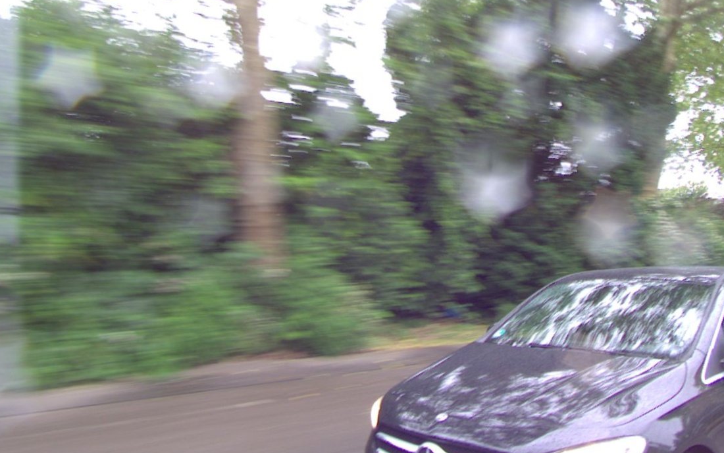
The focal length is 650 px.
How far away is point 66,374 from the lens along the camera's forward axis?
724 centimetres

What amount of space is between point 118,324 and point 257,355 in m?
1.97

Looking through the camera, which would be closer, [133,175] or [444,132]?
[133,175]

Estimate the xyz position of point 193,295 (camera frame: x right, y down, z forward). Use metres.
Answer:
(-2.15, 0.86, 8.46)

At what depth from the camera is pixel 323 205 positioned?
1084 cm

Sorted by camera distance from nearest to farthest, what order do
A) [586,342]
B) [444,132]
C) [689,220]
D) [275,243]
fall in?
1. [586,342]
2. [275,243]
3. [444,132]
4. [689,220]

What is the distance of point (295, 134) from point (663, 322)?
7293 millimetres

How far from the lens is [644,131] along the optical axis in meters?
14.1

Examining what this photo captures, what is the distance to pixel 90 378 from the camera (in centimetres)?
741

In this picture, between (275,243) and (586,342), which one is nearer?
(586,342)

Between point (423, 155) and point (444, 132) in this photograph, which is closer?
point (444, 132)

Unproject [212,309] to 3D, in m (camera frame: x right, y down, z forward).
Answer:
(-1.90, 1.02, 8.34)

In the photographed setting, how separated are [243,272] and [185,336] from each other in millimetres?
1308

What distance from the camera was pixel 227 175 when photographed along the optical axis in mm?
9677

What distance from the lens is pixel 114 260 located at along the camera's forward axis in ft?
28.6

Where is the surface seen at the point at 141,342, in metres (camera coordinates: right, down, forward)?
(-2.64, 1.35, 7.89)

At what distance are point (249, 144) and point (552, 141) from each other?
751cm

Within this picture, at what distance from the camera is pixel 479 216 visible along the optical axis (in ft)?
40.7

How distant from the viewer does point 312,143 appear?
1009 cm

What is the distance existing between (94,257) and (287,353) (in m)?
2.87

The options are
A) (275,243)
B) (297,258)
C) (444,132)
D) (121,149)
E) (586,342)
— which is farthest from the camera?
(444,132)

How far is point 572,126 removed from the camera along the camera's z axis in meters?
12.9

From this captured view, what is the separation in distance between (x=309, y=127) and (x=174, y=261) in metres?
2.81
